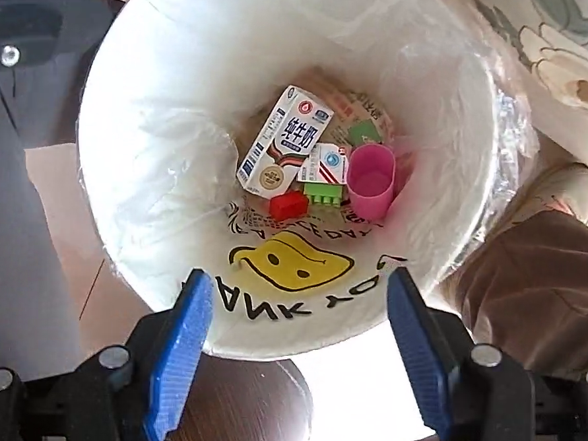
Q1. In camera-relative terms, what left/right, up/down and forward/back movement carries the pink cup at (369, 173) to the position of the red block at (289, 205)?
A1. left: 8.6 cm, down: 3.4 cm, forward: 0.4 cm

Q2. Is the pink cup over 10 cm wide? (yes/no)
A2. no

